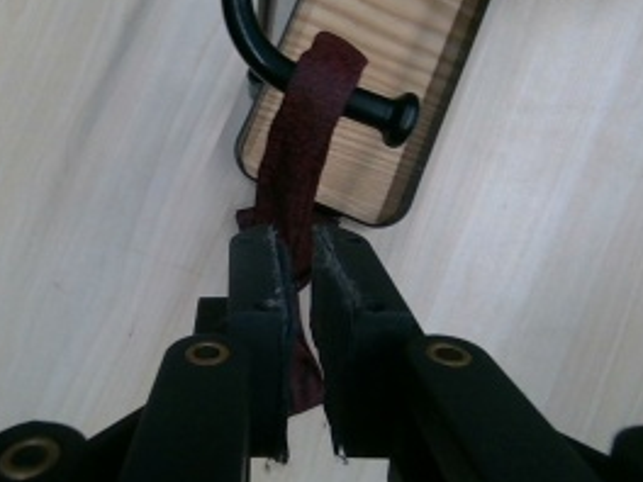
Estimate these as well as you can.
Estimate the camera's range to the dark red strap at [315, 115]. Use cm. Tell me briefly. Don't guess: give 'not visible' if it isn't shown. -> In camera coordinates, the dark red strap at [315, 115] has a depth of 10.3 cm.
